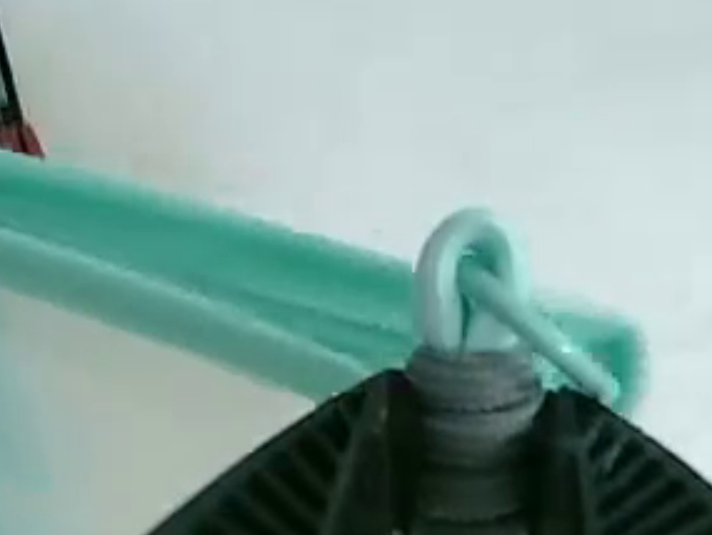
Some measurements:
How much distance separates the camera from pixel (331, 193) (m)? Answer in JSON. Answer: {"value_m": 0.408}
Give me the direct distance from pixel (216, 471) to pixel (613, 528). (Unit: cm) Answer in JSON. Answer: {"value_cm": 27.3}
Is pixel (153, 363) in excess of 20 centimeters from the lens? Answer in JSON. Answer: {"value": true}
